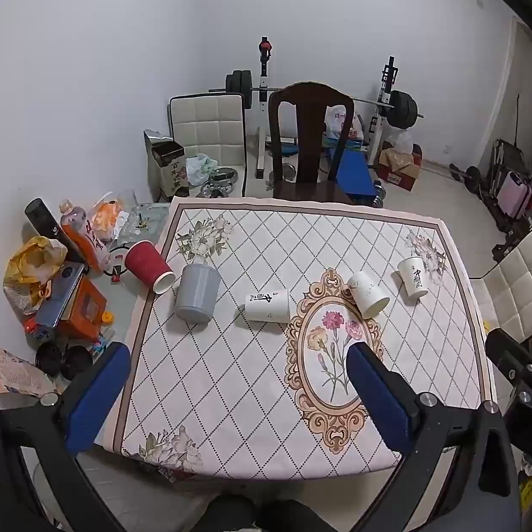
The white paper cup @ [368, 296] should sit in the middle of the final image. Adding canvas is not allowed, only trimming: which side, right or left? left
If the grey cup @ [200, 280] had been mistakenly moved to exactly where the white paper cup @ [368, 296] is, which way would it need to go back in the image, left or right? left
